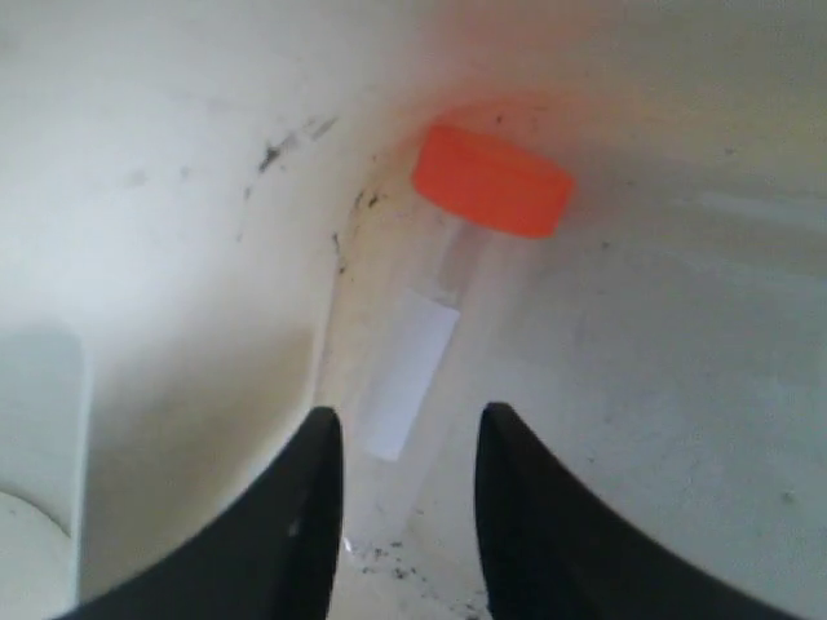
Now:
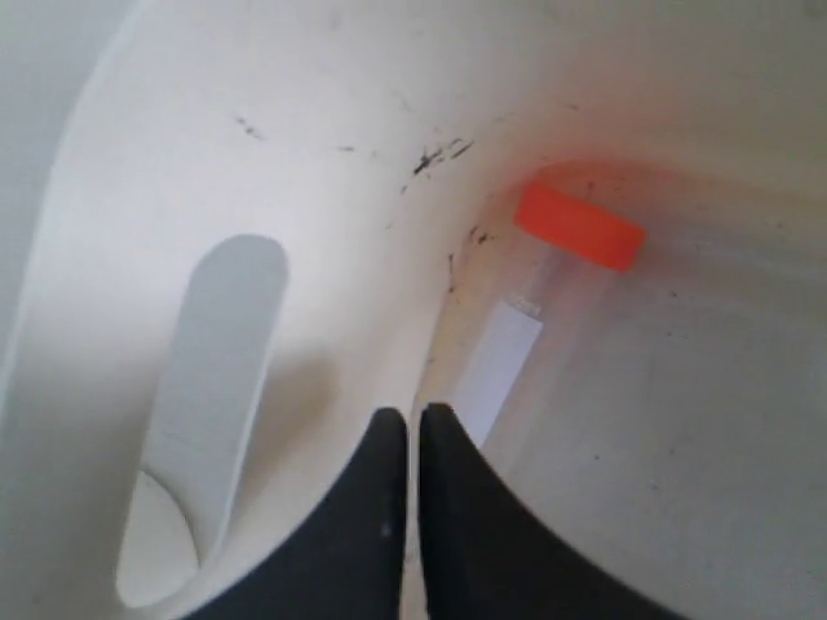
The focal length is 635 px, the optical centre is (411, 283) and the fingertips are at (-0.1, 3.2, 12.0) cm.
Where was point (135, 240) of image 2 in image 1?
out of view
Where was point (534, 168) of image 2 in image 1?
[428, 117]
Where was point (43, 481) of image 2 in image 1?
out of view
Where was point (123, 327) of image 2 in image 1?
out of view
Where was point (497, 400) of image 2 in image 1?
[414, 403]
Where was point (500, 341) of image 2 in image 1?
[411, 332]
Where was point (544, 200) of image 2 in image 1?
[447, 159]
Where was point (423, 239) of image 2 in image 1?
[296, 232]
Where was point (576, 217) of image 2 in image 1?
[489, 179]
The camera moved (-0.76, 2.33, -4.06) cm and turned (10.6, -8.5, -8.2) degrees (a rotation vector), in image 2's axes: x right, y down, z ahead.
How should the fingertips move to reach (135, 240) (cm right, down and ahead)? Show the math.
Same point in image 1: out of view, so can't triangulate
Depth by eye ≈ 10.1 cm
Right of the camera = (x - centre x) × depth / focal length = (135 - 411) × 10.1 / 635 = -4.4 cm
Down from the camera = (y - centre y) × depth / focal length = (240 - 283) × 10.1 / 635 = -0.7 cm
Offset = (right, down, depth) - fingertips = (-4.4, -0.7, 10.1) - (-0.1, 3.2, 12.0) = (-4.3, -3.9, -1.9) cm
Between the fingers? no
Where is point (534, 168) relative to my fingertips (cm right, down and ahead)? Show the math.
Same point in image 1: (428, 117)
Lens distortion: small
With the camera's turn undone = (428, 117) rotated by (-10.6, 8.5, 8.2) degrees = (536, 247)
Shift in y = 247 - 168 = 79 px
Pixels from centre = 247 - 283 = -36 px
Depth = (focal length × move down - pixels from centre × move ahead) / shift = (635 × 2.33 - (-36) × (-4.06)) / 79 = (1479.55 - 146.16) / 79 = 1333.39 / 79 = 16.9 cm
Right of the camera = (x - centre x) × depth / focal length = (534 - 411) × 16.9 / 635 = 3.3 cm
Down from the camera = (y - centre y) × depth / focal length = (168 - 283) × 16.9 / 635 = -3.1 cm
Offset = (right, down, depth) - fingertips = (3.3, -3.1, 16.9) - (-0.1, 3.2, 12.0) = (3.4, -6.3, 4.9) cm
Between the fingers? no
